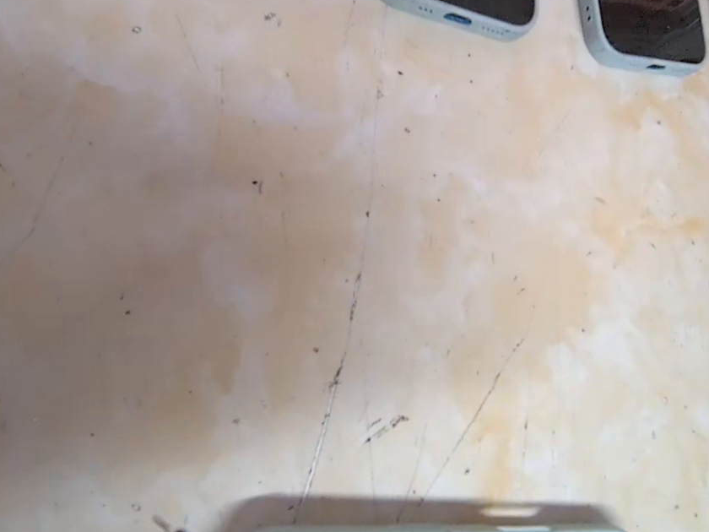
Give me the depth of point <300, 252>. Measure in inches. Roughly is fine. 7 in
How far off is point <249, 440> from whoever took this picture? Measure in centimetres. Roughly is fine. 18 cm
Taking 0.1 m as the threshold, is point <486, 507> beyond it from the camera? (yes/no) yes
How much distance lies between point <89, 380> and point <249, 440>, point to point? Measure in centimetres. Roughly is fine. 4 cm
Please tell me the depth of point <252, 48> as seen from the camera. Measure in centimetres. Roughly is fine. 20 cm
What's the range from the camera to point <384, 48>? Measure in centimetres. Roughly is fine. 21 cm
